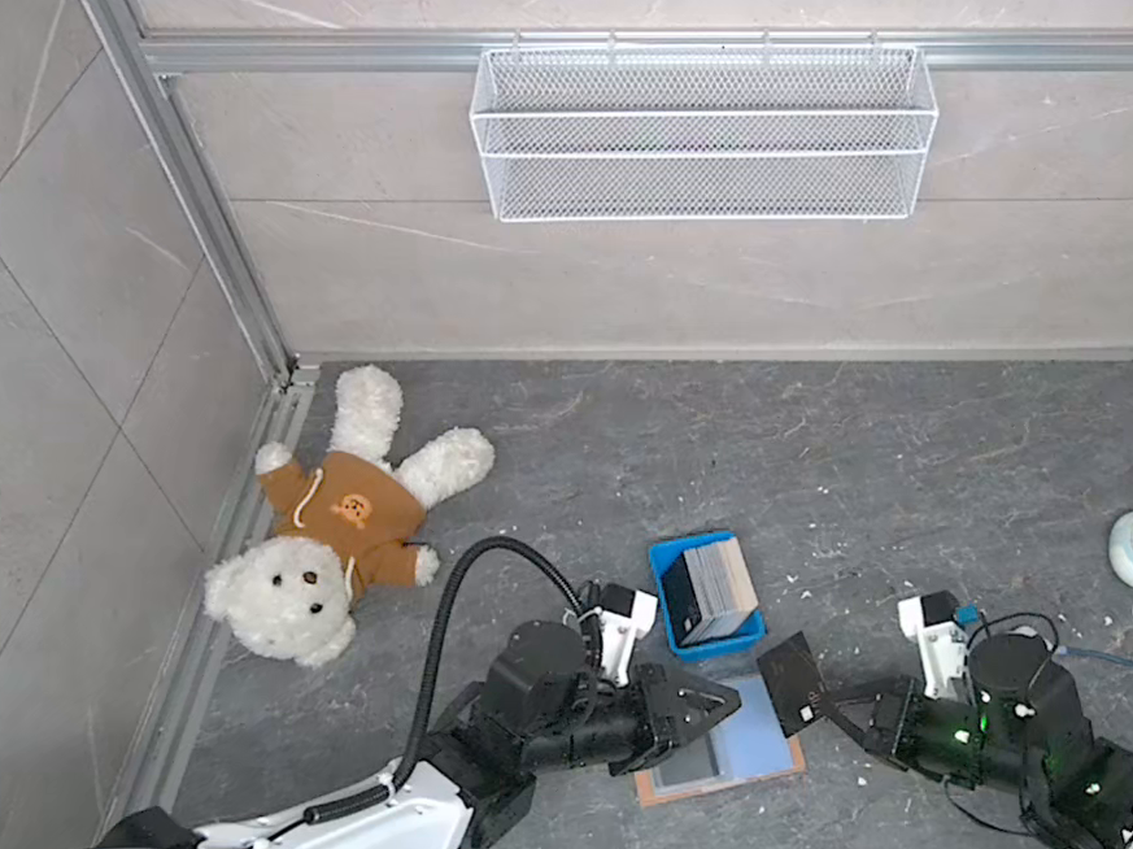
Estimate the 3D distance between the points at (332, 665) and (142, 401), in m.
0.333
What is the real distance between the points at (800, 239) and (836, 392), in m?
0.200
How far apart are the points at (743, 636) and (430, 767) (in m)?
0.410
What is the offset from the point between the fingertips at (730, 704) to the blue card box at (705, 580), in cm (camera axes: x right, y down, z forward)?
-1.8, -8.1, 16.1
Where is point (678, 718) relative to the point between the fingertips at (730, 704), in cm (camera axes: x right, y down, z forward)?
-4.3, -0.5, -5.9
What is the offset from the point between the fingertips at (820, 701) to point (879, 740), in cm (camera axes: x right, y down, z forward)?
3.1, 0.3, -9.6
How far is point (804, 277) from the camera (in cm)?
117.9
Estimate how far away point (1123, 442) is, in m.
1.152
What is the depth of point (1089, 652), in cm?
96.9
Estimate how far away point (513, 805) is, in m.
0.652
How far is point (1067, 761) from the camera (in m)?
0.659
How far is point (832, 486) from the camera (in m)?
1.117
